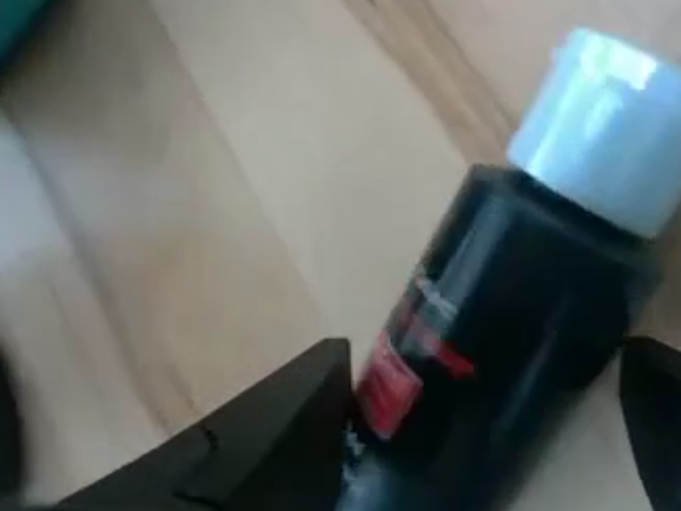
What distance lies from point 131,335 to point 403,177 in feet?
0.273

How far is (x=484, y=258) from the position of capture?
86 mm

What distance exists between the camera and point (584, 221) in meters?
0.084

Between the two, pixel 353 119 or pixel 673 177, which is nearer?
pixel 673 177

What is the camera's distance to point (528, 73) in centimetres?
11.8

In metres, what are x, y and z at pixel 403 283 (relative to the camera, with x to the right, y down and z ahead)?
(0.013, 0.006, 0.134)

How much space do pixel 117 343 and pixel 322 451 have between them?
0.103 m

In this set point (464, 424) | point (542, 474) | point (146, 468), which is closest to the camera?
point (146, 468)

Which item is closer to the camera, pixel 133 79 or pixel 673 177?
pixel 673 177

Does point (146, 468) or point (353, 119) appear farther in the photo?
point (353, 119)

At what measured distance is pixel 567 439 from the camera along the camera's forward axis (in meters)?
0.119

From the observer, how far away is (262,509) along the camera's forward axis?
67mm

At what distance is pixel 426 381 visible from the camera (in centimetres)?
9.2

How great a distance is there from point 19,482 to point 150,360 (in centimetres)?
5.8

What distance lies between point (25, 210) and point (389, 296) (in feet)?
0.358

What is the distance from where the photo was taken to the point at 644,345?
97 millimetres

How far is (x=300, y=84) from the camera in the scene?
0.143 meters

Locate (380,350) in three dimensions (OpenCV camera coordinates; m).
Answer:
(0.006, 0.014, 0.099)

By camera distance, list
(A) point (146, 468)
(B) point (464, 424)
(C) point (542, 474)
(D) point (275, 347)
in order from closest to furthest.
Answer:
(A) point (146, 468)
(B) point (464, 424)
(C) point (542, 474)
(D) point (275, 347)

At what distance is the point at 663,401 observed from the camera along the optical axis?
3.38 inches

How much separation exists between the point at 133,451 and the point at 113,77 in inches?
3.63

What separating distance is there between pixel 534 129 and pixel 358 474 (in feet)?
0.183

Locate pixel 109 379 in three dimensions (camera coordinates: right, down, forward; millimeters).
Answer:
(-57, 31, 179)
